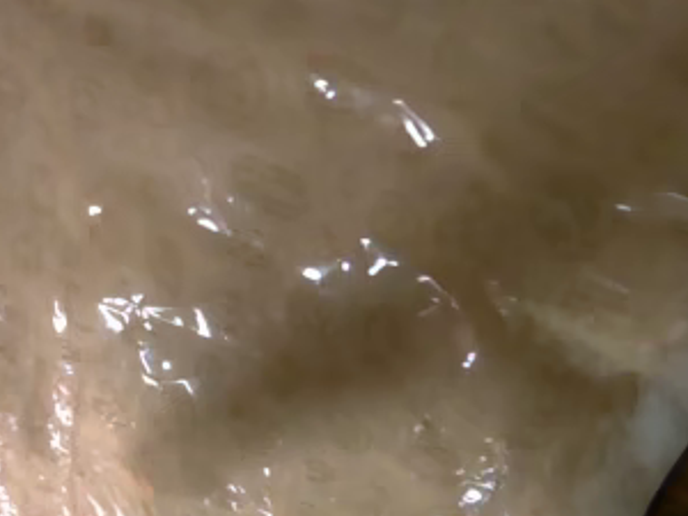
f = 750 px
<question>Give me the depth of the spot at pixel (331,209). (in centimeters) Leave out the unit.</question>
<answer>9.1</answer>
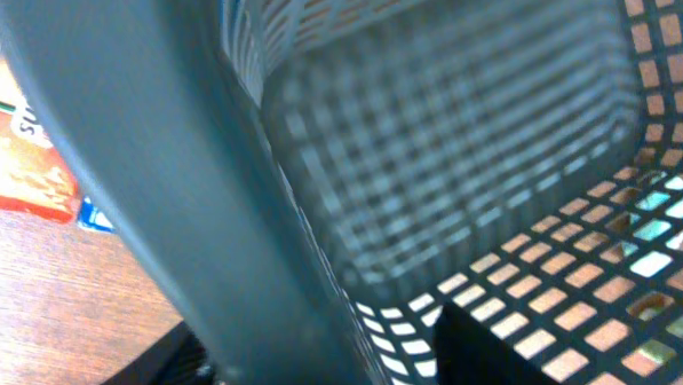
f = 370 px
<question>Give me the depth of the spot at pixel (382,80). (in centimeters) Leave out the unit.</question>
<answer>31.4</answer>
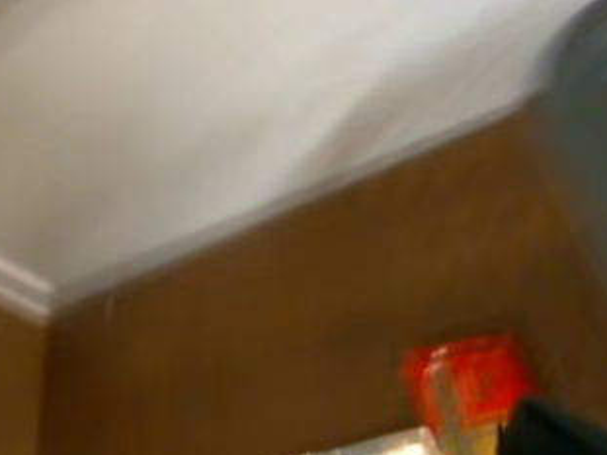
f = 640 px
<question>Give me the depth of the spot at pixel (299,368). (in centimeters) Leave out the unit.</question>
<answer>64.4</answer>
